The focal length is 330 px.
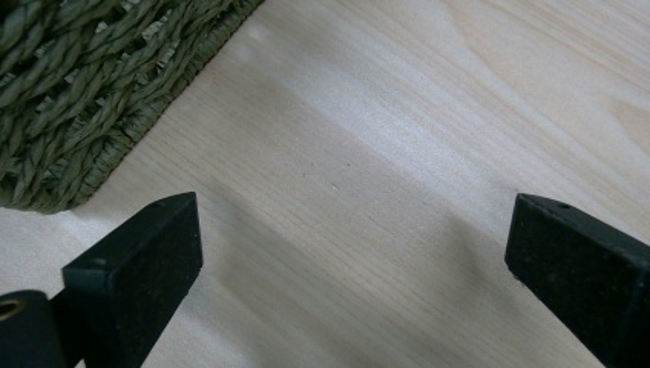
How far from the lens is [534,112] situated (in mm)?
120

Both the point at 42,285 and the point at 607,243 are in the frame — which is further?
the point at 42,285

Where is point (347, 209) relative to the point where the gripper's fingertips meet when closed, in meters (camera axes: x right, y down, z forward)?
(-0.001, 0.002, 0.000)

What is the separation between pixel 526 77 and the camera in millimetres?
122

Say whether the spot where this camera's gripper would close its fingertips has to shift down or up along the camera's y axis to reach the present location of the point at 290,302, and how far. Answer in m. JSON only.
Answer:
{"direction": "down", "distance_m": 0.032}

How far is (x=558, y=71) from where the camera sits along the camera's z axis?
12.3 cm

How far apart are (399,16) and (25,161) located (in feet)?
0.416

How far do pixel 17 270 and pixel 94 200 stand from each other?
1.24 inches

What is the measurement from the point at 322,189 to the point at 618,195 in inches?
4.05

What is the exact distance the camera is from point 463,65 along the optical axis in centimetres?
12.3

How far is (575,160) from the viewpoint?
0.384ft

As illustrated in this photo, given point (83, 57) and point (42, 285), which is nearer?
point (83, 57)

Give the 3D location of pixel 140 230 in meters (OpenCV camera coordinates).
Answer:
(-0.036, 0.009, 0.066)

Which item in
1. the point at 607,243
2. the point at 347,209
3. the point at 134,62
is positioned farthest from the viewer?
the point at 347,209

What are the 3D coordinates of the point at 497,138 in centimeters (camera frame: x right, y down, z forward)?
(6.1, -1.6, 11.8)

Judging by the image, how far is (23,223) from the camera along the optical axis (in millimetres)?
108

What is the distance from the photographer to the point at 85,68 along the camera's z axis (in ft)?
0.270

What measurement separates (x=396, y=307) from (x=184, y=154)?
0.087m

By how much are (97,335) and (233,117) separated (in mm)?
79

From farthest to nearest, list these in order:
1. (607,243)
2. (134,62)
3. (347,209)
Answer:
(347,209), (134,62), (607,243)

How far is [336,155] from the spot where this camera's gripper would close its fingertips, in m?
0.017

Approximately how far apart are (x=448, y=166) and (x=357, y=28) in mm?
61

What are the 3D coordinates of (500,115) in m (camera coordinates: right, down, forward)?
(0.063, -0.024, 0.120)

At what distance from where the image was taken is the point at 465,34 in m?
0.125

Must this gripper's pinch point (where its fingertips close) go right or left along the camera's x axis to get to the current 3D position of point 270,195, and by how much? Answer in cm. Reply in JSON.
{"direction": "left", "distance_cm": 2.7}

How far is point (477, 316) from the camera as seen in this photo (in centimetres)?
10.7

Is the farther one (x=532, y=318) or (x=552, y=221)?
(x=532, y=318)
